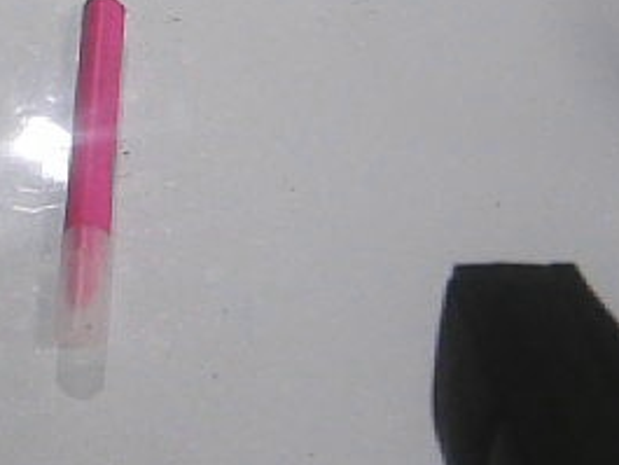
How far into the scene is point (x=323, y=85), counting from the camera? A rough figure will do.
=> Point (x=323, y=85) sits about 41 cm away.
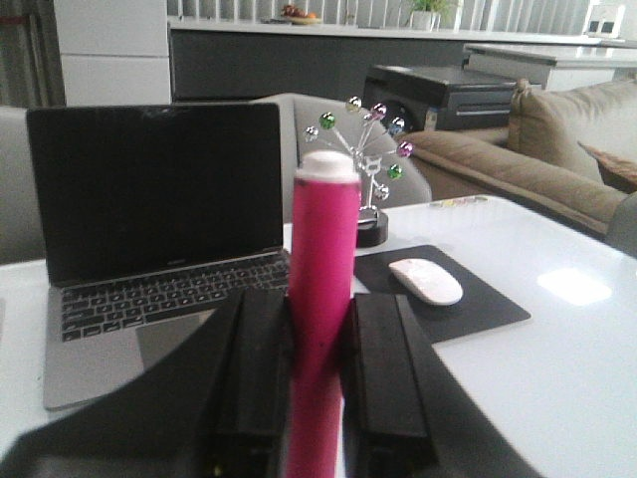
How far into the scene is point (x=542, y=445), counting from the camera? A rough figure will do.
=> Point (x=542, y=445) sits about 42 cm away.
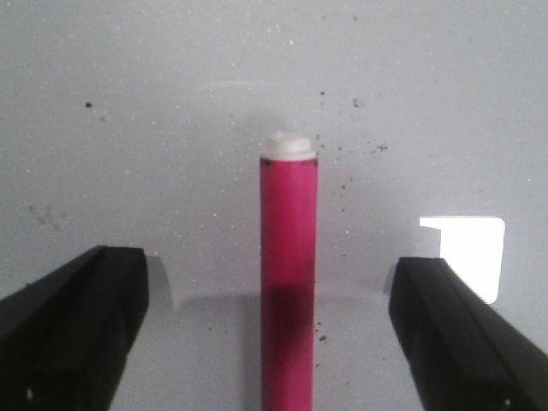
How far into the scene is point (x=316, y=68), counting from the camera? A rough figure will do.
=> Point (x=316, y=68) sits about 12 cm away.
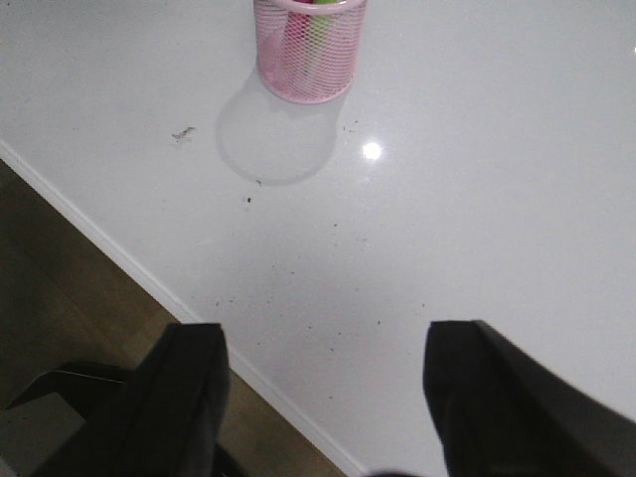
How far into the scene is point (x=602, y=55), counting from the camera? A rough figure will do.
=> Point (x=602, y=55) sits about 43 cm away.
